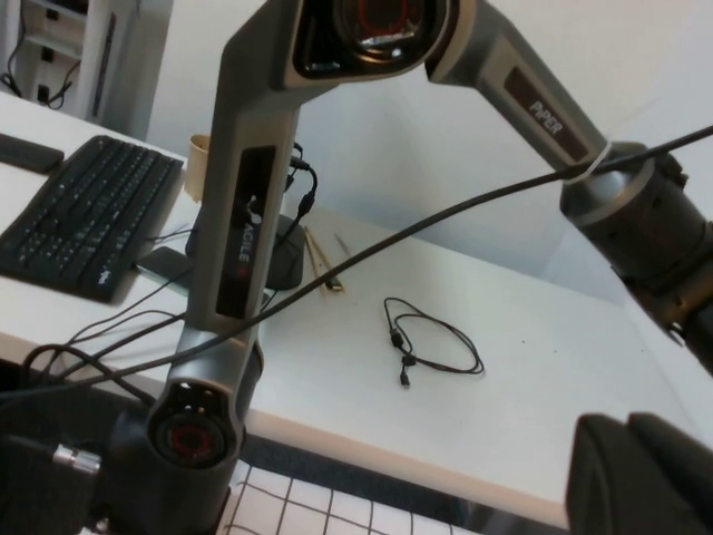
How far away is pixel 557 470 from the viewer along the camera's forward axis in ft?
2.558

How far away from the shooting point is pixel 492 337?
1000 millimetres

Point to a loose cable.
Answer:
(429, 339)

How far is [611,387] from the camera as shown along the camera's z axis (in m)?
0.998

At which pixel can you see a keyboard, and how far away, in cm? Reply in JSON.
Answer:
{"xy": [82, 211], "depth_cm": 87.2}

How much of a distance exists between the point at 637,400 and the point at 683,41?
1.988 feet

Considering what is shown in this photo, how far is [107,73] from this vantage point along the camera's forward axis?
2035mm

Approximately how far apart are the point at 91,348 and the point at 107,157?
44.1 centimetres

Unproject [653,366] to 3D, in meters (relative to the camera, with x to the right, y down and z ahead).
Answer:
(0.489, 0.138, 1.116)

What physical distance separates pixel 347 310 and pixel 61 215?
0.380 m

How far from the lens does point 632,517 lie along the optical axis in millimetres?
83

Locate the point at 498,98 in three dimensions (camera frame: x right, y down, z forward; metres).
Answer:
(0.079, -0.101, 0.375)

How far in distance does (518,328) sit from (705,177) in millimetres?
363

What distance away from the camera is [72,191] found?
2.973 feet

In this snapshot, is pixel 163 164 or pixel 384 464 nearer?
pixel 384 464

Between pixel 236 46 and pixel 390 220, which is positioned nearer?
pixel 236 46

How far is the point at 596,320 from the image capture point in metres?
1.187

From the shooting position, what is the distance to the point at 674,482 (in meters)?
0.093

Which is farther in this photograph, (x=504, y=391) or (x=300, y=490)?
(x=504, y=391)
